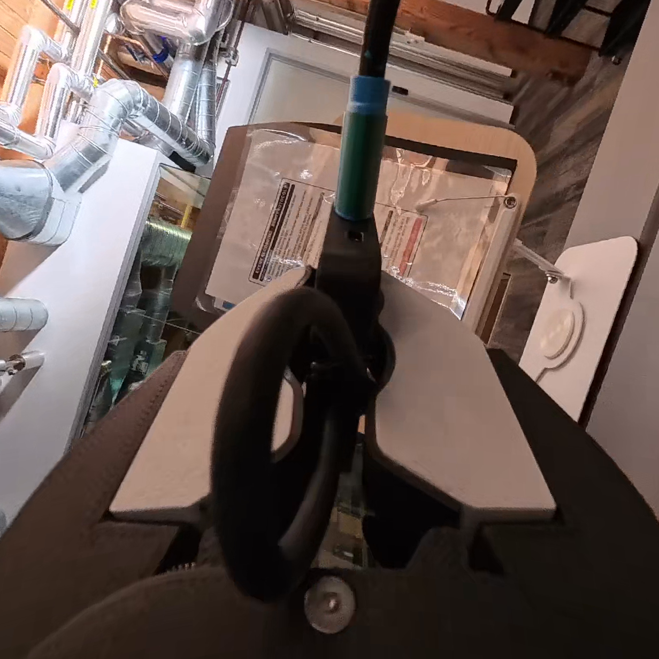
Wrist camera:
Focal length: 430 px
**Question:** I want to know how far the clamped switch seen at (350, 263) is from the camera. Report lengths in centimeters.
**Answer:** Approximately 9.5 centimeters.

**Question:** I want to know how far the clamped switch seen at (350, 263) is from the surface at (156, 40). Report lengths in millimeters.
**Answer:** Around 4067 millimeters, point to point.

